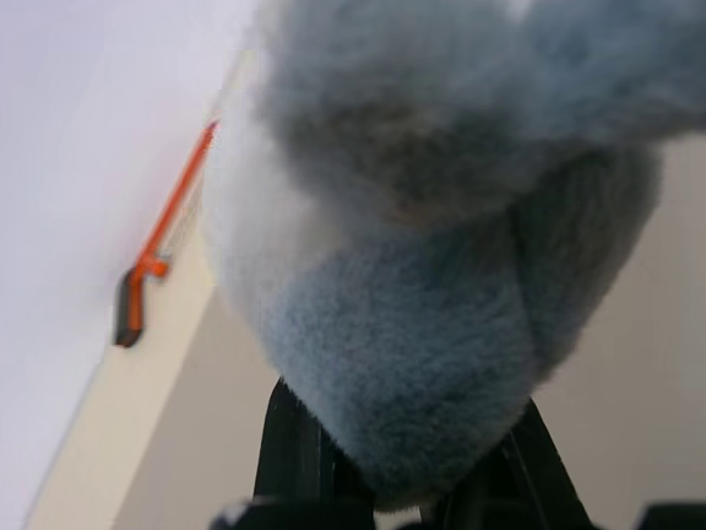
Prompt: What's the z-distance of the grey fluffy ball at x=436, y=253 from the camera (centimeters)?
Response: 6.1 cm

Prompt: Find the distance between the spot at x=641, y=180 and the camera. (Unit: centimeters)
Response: 6.1 cm

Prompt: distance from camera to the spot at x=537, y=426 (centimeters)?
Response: 6.9 cm

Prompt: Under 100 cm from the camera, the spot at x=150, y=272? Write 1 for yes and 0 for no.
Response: 1

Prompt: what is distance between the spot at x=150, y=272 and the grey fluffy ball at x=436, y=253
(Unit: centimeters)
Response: 46.6 cm

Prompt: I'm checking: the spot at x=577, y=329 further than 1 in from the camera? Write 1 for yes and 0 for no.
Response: 1

